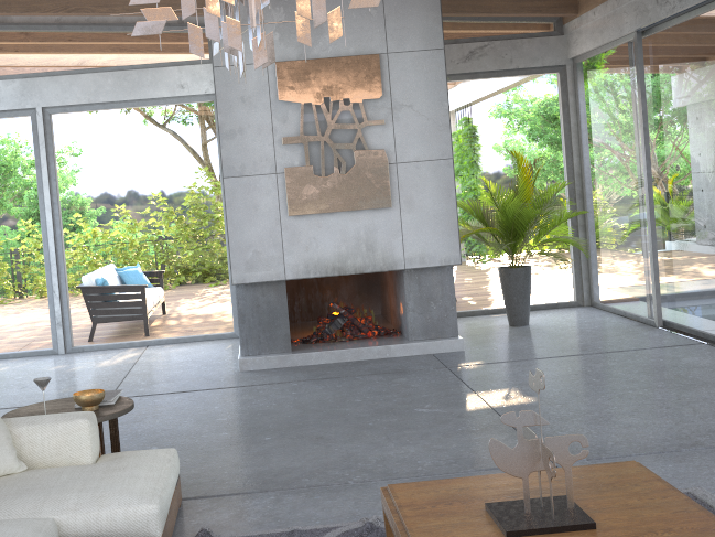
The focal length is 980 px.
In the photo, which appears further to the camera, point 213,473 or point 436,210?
point 436,210

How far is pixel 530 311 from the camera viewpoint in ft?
36.0

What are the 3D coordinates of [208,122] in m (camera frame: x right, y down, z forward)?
(-1.62, -1.59, 10.54)

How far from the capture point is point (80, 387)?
27.6 ft

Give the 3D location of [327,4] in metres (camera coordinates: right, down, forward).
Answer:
(-0.26, -2.30, 8.46)

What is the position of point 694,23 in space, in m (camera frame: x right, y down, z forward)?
(2.75, -2.00, 8.08)

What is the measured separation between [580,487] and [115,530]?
6.19 ft

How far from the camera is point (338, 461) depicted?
5558 millimetres

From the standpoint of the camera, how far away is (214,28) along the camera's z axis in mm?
2999

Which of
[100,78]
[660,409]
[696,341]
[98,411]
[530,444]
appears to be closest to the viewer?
[530,444]

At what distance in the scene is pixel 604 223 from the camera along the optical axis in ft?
34.1

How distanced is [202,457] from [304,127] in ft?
11.7

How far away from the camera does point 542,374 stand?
3.29 metres

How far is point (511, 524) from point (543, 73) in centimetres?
824

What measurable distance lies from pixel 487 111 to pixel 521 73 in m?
0.56

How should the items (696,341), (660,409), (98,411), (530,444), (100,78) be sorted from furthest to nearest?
(100,78) > (696,341) > (660,409) > (98,411) > (530,444)

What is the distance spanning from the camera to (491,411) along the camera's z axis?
647 centimetres

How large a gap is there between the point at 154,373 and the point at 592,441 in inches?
179

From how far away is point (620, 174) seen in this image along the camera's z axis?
9792 millimetres

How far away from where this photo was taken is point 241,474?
5.43m

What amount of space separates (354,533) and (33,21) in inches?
310

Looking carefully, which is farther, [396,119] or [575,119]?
[575,119]
